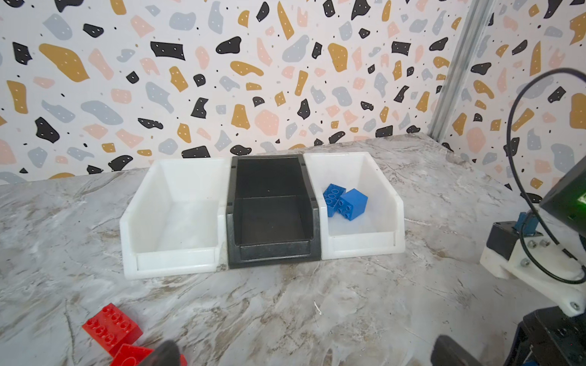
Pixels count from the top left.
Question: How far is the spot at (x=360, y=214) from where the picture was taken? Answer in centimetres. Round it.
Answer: 44

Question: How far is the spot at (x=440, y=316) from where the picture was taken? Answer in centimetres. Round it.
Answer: 30

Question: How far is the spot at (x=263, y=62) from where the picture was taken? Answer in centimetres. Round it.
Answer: 55

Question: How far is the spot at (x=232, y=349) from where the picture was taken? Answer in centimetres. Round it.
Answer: 27

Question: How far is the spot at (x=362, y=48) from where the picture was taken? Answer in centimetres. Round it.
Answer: 60

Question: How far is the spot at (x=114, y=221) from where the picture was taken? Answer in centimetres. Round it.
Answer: 42

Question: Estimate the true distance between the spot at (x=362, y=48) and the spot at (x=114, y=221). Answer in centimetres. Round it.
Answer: 59

